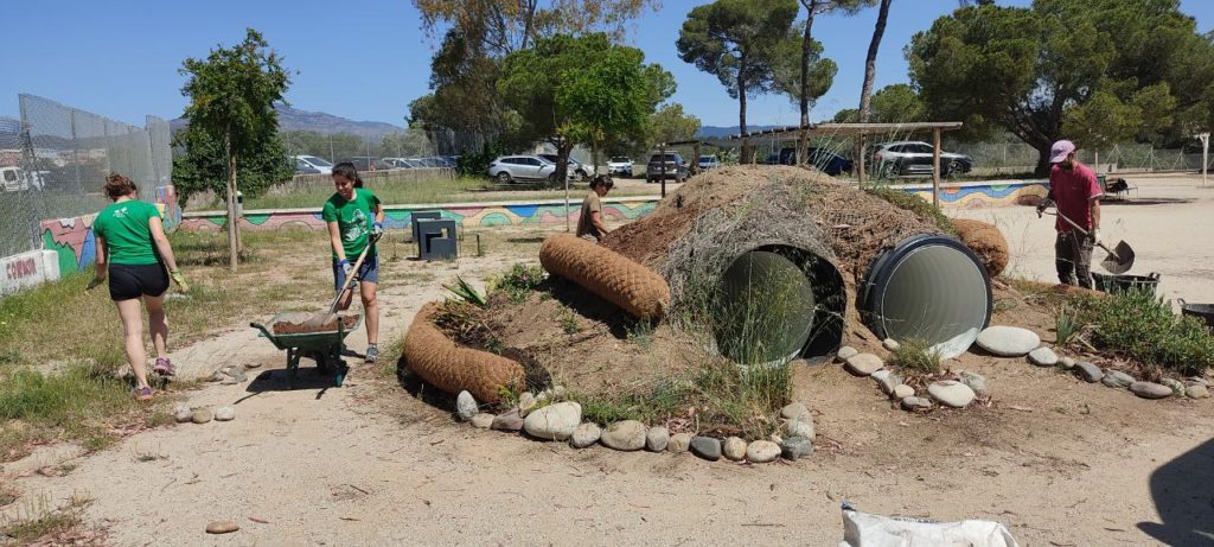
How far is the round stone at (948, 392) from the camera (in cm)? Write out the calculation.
Endpoints: (927, 386), (975, 399)
Physical size: about 31.6 cm
Size in the image = sqrt((975 - 927)^2 + (399 - 386)^2) = 50 px
Focal length: about 860 px
Depth = focal length * physical size / size in the image = 860 * 31.6 / 50 = 543.5 cm
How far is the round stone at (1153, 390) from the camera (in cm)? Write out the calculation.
Endpoints: (1128, 388), (1173, 394)
Physical size: about 29.1 cm
Size in the image = sqrt((1173 - 1128)^2 + (394 - 388)^2) = 45 px
Depth = focal length * physical size / size in the image = 860 * 29.1 / 45 = 556.1 cm
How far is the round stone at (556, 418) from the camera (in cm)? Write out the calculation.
Endpoints: (523, 421), (581, 421)
Physical size: about 34.3 cm
Size in the image = 581 - 523 = 58 px
Depth = focal length * physical size / size in the image = 860 * 34.3 / 58 = 508.6 cm
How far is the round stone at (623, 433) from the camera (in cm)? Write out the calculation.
Endpoints: (601, 435), (647, 435)
Physical size: about 26.3 cm
Size in the image = 647 - 601 = 46 px
Depth = focal length * physical size / size in the image = 860 * 26.3 / 46 = 491.7 cm
